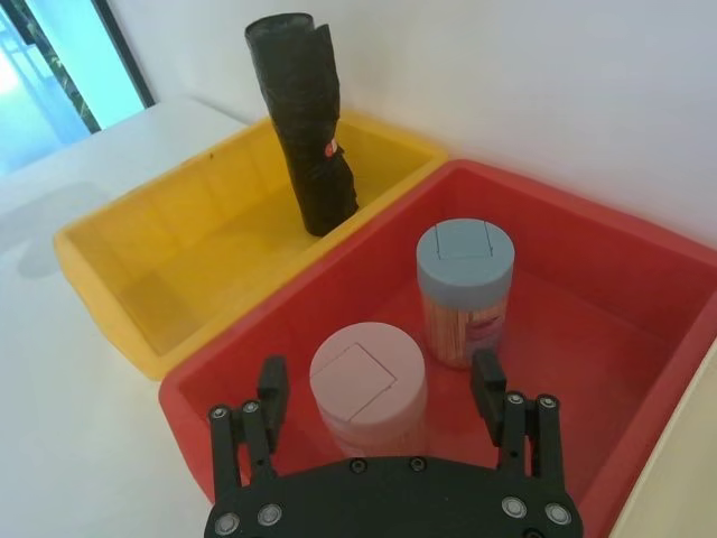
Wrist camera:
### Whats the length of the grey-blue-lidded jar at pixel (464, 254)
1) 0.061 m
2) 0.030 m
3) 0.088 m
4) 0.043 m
3

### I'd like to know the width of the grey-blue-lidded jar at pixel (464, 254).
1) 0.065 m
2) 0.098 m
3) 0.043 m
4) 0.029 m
3

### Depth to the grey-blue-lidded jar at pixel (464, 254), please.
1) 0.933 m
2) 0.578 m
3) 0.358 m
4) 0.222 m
4

